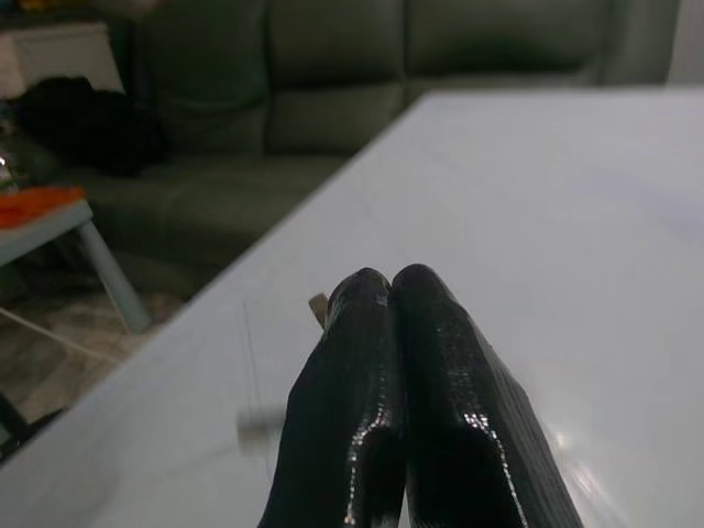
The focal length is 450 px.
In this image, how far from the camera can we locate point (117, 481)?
168mm

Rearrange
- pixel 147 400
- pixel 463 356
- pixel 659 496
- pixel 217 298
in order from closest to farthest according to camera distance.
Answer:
pixel 463 356 → pixel 659 496 → pixel 147 400 → pixel 217 298

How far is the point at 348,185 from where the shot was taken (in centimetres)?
42.3

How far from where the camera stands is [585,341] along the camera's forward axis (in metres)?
0.21

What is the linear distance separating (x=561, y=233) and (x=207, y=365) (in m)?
0.24

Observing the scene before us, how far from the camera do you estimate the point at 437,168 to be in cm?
43.3

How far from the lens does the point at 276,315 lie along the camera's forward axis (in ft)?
0.82

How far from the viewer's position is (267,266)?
0.997ft

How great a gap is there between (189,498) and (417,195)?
0.945 ft

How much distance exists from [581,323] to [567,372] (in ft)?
0.12

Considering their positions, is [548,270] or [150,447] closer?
[150,447]

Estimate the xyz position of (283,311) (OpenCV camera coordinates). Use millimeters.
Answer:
(-39, 30, 254)

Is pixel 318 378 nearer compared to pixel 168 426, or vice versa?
pixel 318 378

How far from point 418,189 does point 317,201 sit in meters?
0.09

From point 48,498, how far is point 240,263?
174 millimetres

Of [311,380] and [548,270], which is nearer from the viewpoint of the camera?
[311,380]

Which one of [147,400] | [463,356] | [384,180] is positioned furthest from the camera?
[384,180]

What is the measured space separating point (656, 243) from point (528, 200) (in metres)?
0.10

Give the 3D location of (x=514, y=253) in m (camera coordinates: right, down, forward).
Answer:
(0.104, -0.004, 0.284)

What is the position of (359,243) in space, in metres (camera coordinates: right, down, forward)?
(0.006, -0.011, 0.319)

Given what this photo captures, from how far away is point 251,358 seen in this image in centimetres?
22.1

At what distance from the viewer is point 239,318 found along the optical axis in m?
0.25

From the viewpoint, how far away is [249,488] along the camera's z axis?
0.16 m
